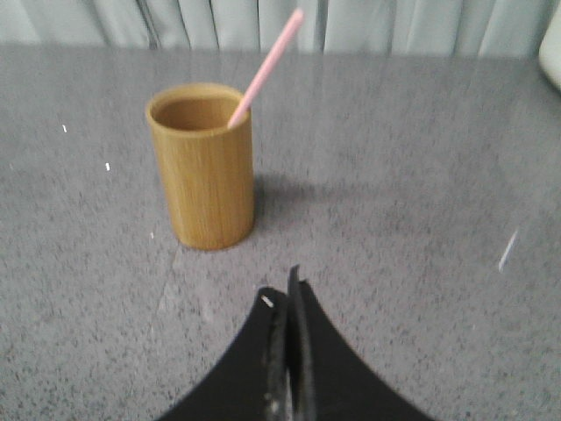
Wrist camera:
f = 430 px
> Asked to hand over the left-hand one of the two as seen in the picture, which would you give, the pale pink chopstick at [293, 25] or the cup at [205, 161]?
the cup
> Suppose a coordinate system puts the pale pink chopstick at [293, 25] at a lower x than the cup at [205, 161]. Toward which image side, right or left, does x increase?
left
